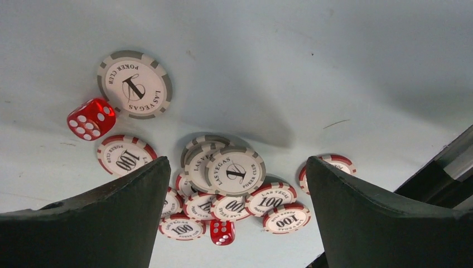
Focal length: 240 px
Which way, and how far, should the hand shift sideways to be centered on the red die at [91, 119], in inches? 3.0 in left
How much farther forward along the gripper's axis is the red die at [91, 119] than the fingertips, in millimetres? 5 mm
